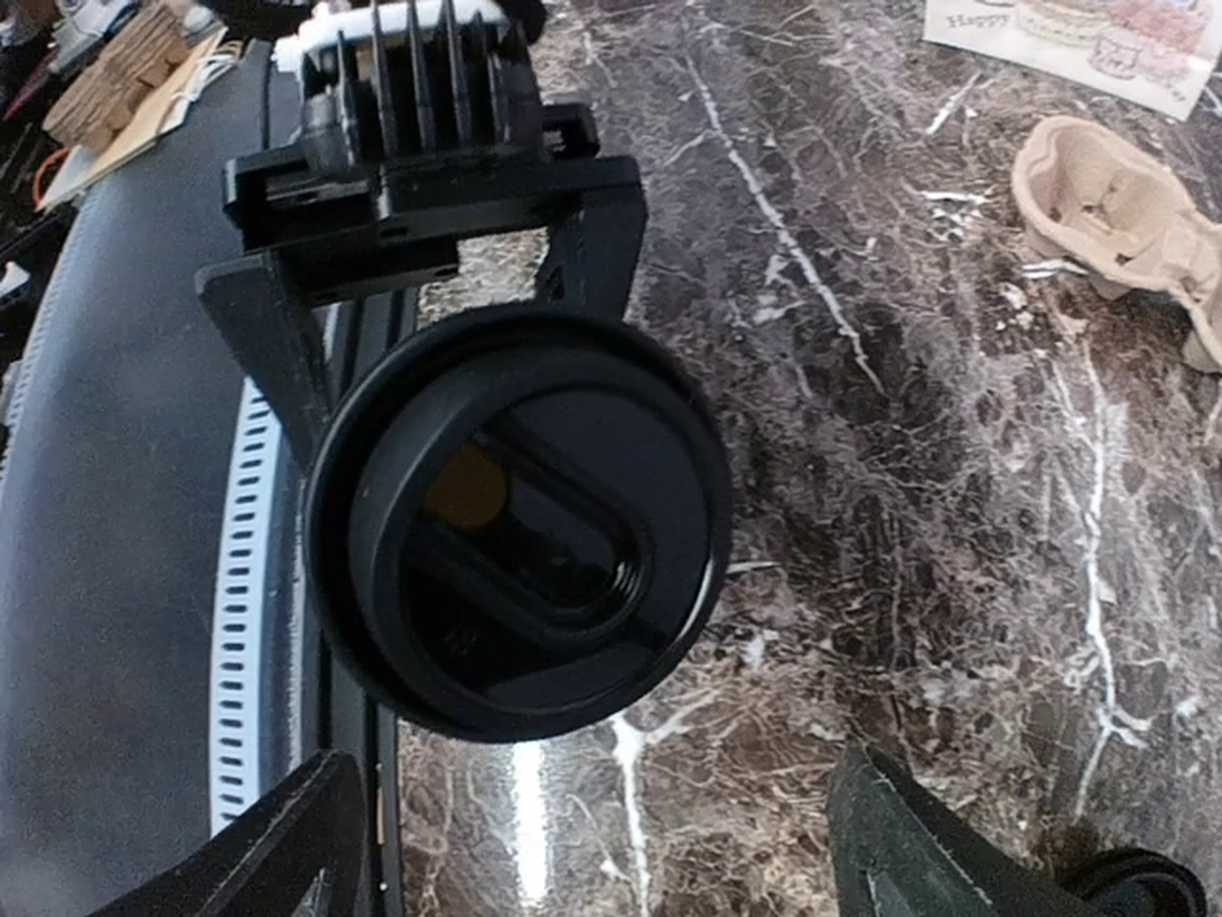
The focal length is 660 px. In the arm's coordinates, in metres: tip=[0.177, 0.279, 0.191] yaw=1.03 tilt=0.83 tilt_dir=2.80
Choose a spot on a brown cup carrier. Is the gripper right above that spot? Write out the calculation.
Brown cup carrier: pixel (1104, 205)
Going straight down, the gripper lands at: (690, 731)
Offset right in the picture ≈ 0.264 m
Offset up in the picture ≈ 0.247 m
Picture right, in the arm's axes = (cos(yaw), sin(yaw)) = (cos(1.03), sin(1.03)) = (0.515, 0.857)
Picture up, in the arm's axes = (-sin(yaw), cos(yaw)) = (-0.857, 0.515)
Move = offset right · picture right + offset up · picture up = 0.264 · (0.515, 0.857) + 0.247 · (-0.857, 0.515) = (-0.076, 0.353) m
New position = tip + move = (0.177, 0.279) + (-0.076, 0.353) = (0.101, 0.632) m
Length of the move = √((-0.076)² + 0.353²) = 0.361 m
Lined up (within 0.02 m)? 0.361 ≥ 0.02, so no
